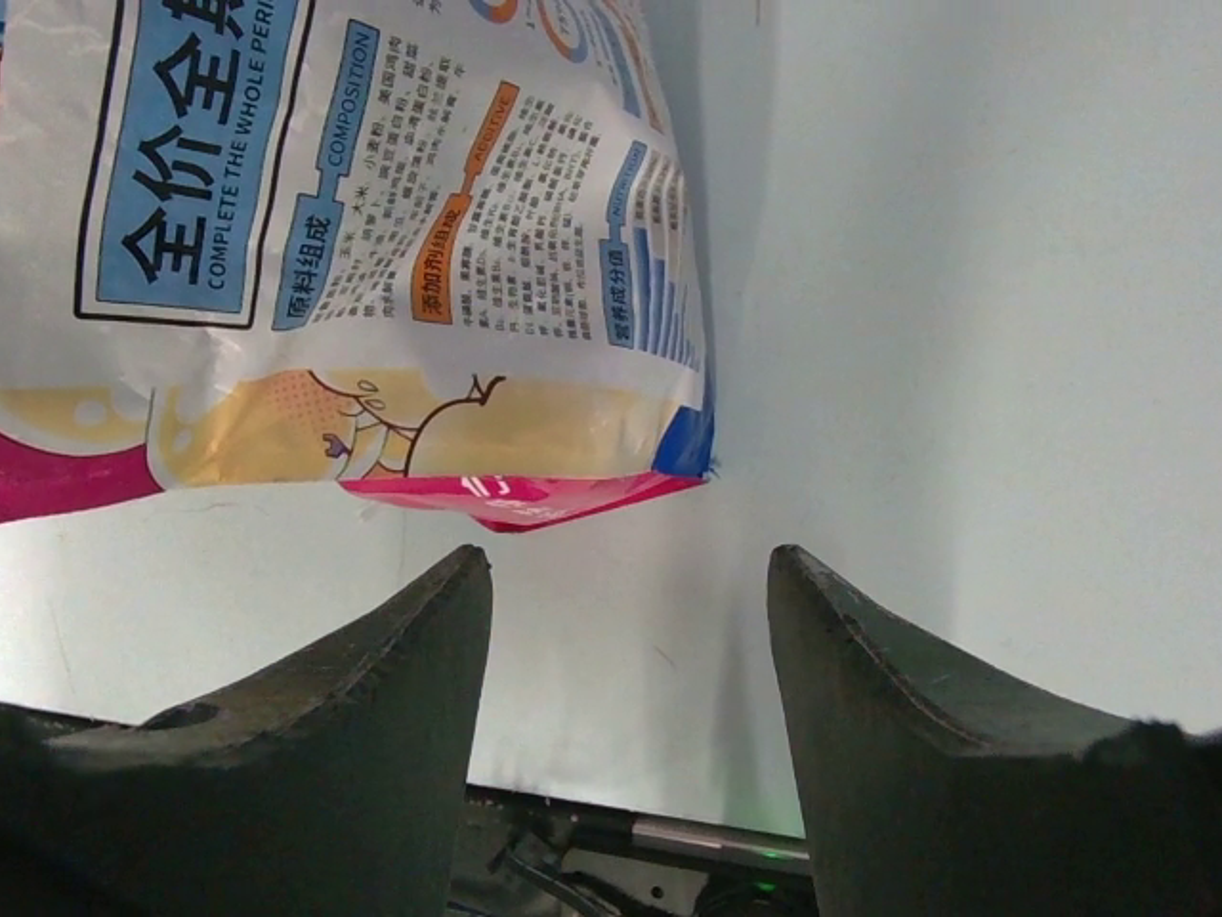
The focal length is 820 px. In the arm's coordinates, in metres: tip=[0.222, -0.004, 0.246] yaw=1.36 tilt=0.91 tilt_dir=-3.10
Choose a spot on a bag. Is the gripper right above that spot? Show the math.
Bag: at (243, 239)
Where the gripper would land: (791, 489)
Error right in the picture ≈ -0.084 m
Error up in the picture ≈ 0.065 m
Picture right, in the arm's axes = (cos(yaw), sin(yaw)) = (cos(1.36), sin(1.36)) = (0.209, 0.978)
Picture up, in the arm's axes = (-sin(yaw), cos(yaw)) = (-0.978, 0.209)
Move = error right × picture right + error up × picture up = -0.084 × (0.209, 0.978) + 0.065 × (-0.978, 0.209) = (-0.081, -0.069) m
Target = tip + move = (0.222, -0.004) + (-0.081, -0.069) = (0.141, -0.073) m
Distance to move = √((-0.081)² + (-0.069)²) = 0.106 m
Lined up (within 0.02 m)? 0.106 ≥ 0.02, so no
